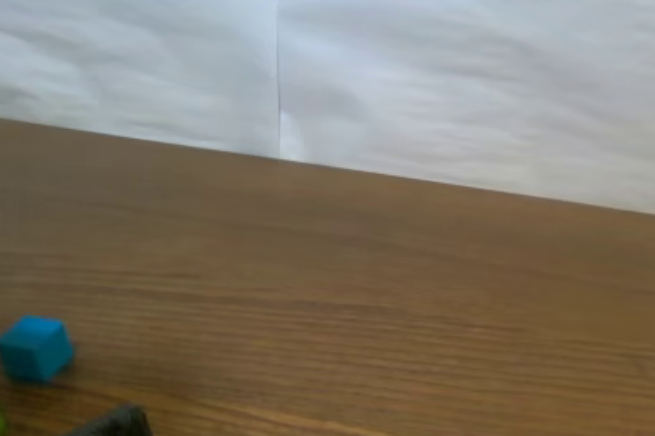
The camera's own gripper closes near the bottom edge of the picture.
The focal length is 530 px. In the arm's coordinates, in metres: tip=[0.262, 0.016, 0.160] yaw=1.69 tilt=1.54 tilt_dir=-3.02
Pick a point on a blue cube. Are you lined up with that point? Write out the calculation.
Blue cube: pixel (36, 346)
Going straight down, the gripper lands: below the picture
Gap right in the picture ≈ -0.210 m
Gap up in the picture ≈ 0.171 m
Picture right, in the arm's axes = (cos(yaw), sin(yaw)) = (cos(1.69), sin(1.69)) = (-0.119, 0.993)
Picture up, in the arm's axes = (-sin(yaw), cos(yaw)) = (-0.993, -0.119)
Move = gap right × picture right + gap up × picture up = -0.210 × (-0.119, 0.993) + 0.171 × (-0.993, -0.119) = (-0.145, -0.229) m
New position = tip + move = (0.262, 0.016) + (-0.145, -0.229) = (0.117, -0.213) m
Distance to move = √((-0.145)² + (-0.229)²) = 0.271 m
Lined up (within 0.02 m)? 0.271 ≥ 0.02, so no
